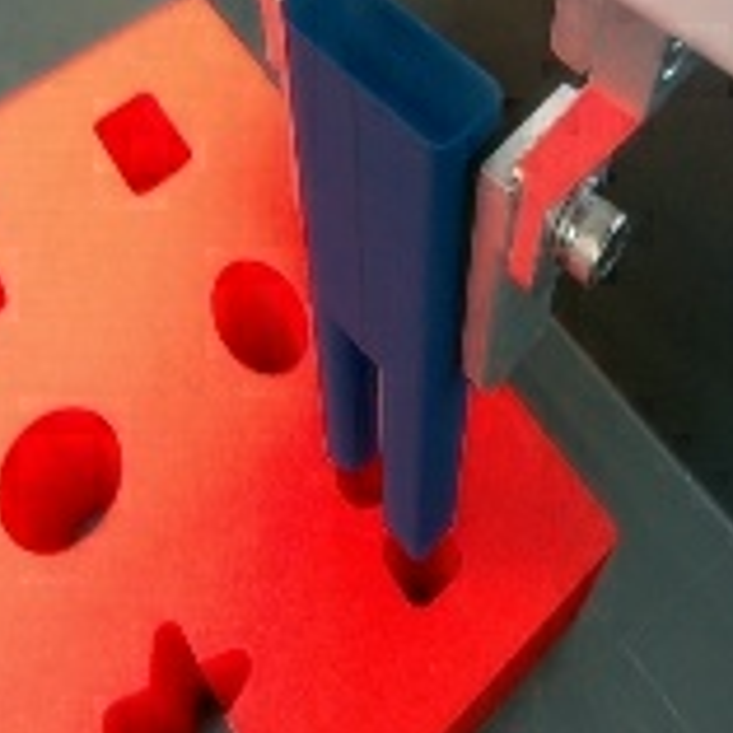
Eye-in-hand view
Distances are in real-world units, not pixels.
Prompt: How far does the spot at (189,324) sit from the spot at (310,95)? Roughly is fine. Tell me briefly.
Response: Close to 117 millimetres.

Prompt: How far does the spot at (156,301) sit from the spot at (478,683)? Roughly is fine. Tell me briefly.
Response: Close to 132 millimetres.

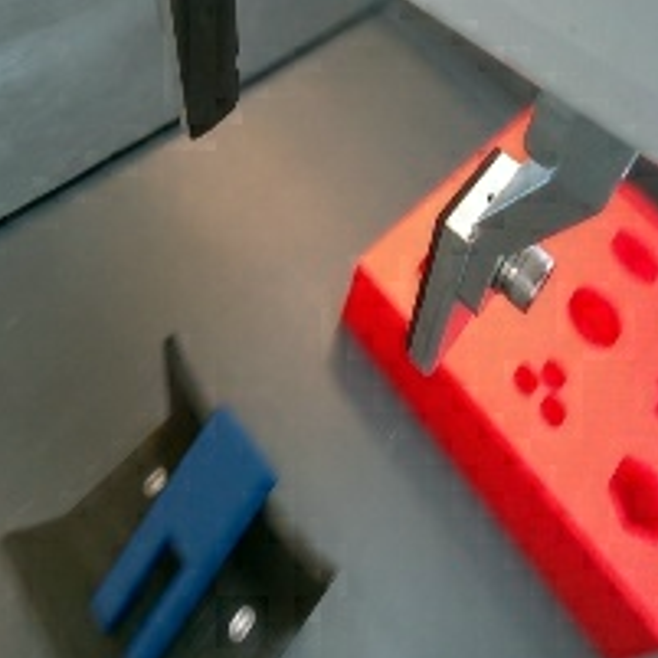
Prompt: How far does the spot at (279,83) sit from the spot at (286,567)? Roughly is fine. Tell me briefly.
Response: Close to 343 millimetres.

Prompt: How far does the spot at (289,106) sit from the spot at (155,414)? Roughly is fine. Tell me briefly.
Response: Close to 255 millimetres.

